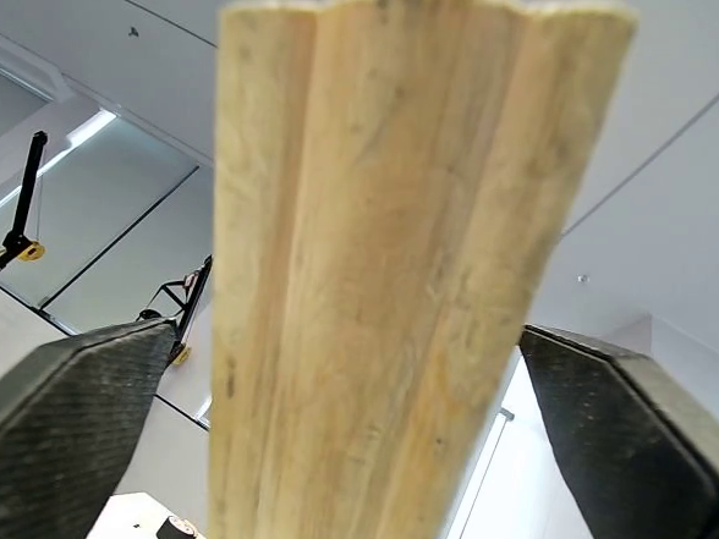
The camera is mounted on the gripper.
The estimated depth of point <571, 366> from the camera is 7.5 cm.
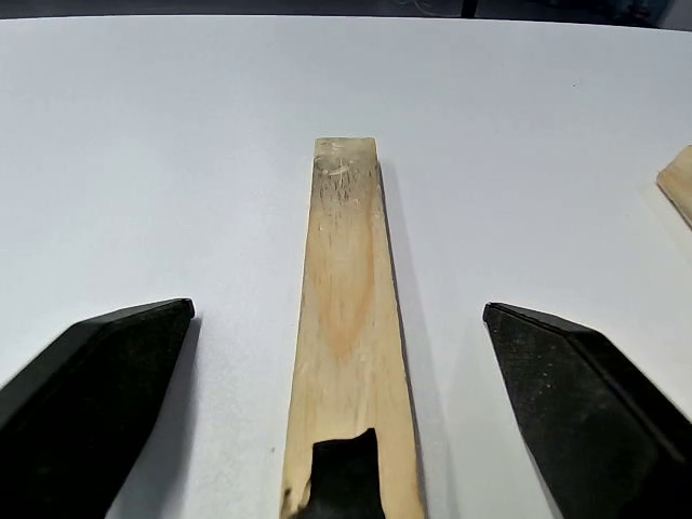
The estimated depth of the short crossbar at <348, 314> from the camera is 8.2 cm.
